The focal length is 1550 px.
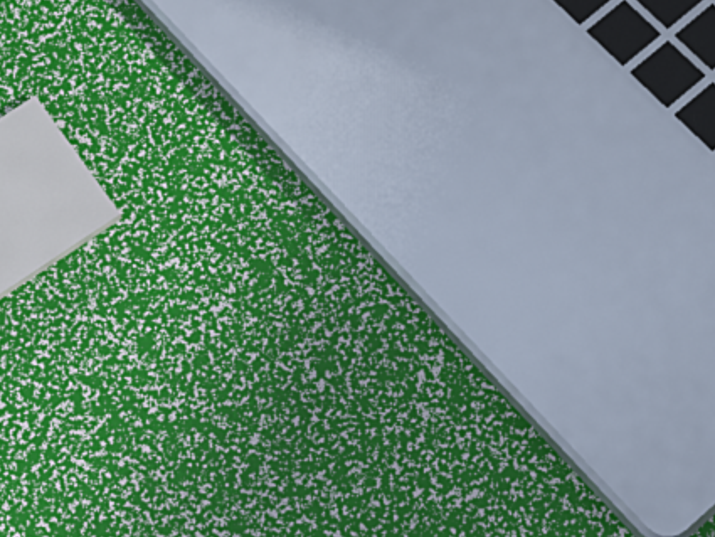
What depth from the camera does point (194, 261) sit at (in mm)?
474

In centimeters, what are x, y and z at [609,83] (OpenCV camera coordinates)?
(7.7, -5.7, 47.9)

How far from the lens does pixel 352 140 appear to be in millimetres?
474

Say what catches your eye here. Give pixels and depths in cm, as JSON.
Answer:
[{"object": "tile", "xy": [10, 201], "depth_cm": 47.7}]

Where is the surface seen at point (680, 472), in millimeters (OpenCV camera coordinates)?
(90, 57, 439)

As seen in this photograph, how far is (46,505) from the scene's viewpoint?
449 mm

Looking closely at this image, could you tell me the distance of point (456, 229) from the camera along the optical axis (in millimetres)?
464

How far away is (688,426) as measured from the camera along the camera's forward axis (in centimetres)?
44.3

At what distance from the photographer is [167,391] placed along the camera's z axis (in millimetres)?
460

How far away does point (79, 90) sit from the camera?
494mm

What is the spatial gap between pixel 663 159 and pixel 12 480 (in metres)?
0.217

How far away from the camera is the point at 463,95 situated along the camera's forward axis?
0.479 meters
